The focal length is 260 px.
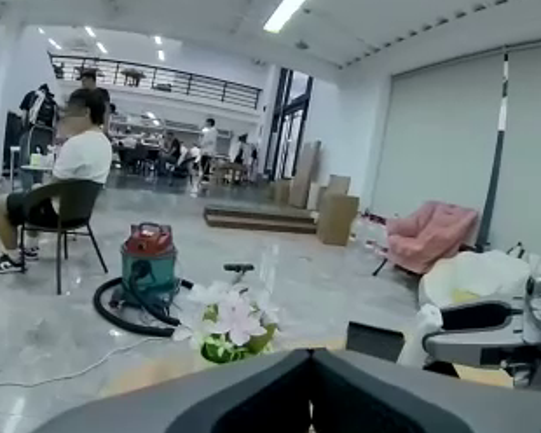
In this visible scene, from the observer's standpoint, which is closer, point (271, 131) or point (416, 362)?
point (416, 362)

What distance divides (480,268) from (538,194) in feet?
2.762

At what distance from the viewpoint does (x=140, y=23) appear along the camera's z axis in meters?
3.135

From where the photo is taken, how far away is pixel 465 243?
212.7cm

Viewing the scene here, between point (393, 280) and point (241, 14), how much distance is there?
3688 millimetres

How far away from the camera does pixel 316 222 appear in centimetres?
415.6

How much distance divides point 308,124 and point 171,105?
319.1 cm

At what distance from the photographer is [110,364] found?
955 millimetres

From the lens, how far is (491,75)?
1.966 metres

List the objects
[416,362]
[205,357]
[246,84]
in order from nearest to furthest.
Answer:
[416,362]
[205,357]
[246,84]

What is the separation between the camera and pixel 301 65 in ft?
12.892

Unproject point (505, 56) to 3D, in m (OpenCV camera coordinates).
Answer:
(2.285, -1.643, 1.792)

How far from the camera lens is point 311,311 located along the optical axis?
1.663 meters

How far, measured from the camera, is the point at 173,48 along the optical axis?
17.848 ft

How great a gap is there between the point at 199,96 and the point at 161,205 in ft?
10.812

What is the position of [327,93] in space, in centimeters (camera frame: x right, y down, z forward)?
(104.1, -236.8, 470.0)

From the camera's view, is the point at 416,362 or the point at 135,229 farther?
the point at 135,229

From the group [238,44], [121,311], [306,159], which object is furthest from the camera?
[306,159]

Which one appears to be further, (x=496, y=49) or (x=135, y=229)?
(x=496, y=49)

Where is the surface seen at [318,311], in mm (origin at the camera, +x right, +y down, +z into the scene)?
(310, 636, 1671)

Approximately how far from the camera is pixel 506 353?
15.5 centimetres

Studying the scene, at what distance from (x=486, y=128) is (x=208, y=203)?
149.54 inches

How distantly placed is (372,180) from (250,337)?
11.758 ft
